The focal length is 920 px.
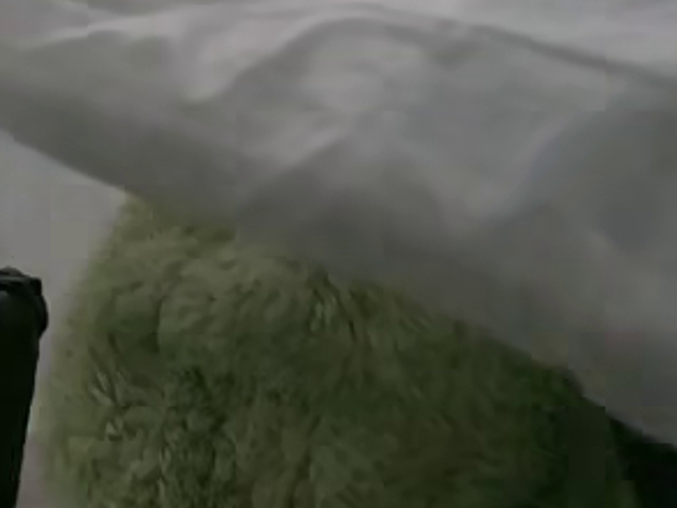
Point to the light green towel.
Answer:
(306, 430)

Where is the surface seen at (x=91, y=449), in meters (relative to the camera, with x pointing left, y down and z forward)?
(0.030, 0.023, 0.107)

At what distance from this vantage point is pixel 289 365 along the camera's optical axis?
0.101m

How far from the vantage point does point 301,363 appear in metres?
0.101

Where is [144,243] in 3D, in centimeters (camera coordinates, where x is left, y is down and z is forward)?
(2.4, -0.1, 10.9)

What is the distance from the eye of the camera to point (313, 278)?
101 millimetres

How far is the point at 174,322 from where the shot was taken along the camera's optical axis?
10.4cm

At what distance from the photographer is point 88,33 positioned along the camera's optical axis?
8.4cm

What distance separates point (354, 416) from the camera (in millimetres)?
103

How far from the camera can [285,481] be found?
0.356 ft

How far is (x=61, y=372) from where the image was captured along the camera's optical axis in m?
0.110
